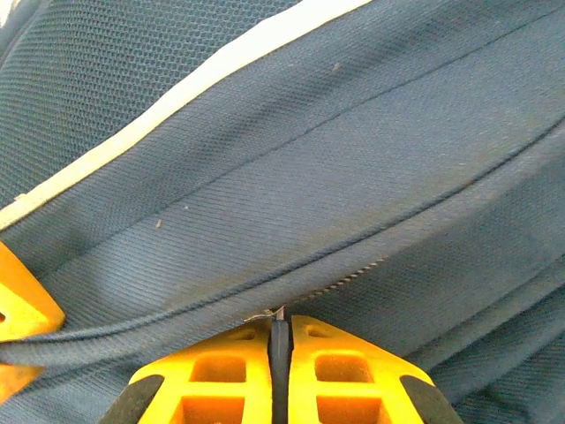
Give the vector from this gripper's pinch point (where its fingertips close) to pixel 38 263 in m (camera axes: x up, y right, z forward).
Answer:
(0.019, -0.067, 0.001)

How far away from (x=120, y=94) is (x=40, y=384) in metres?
0.082

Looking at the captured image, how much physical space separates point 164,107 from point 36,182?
41 millimetres

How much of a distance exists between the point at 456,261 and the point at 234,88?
69 mm

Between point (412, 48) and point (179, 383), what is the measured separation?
9.2cm

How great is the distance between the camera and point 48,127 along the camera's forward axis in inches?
3.64

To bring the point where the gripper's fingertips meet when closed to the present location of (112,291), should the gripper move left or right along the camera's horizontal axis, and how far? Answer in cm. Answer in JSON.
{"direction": "left", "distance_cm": 4.3}

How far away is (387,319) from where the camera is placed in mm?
89

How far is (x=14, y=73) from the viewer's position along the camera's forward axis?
0.096 metres

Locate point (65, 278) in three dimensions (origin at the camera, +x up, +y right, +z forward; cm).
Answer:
(-1.9, -5.8, 9.3)

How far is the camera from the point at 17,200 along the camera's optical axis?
0.093m

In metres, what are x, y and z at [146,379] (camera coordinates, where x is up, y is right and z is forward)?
(-0.031, -0.024, 0.063)

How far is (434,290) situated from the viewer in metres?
0.087

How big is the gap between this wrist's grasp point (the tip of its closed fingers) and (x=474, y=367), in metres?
0.053

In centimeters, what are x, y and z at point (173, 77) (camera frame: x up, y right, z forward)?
(3.3, -2.7, 8.6)

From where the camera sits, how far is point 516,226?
0.283ft

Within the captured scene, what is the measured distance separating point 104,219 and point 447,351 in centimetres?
9.9

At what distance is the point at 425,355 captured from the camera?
9.4 centimetres

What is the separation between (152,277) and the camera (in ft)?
0.284

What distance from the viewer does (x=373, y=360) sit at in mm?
69

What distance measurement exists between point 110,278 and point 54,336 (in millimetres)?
18
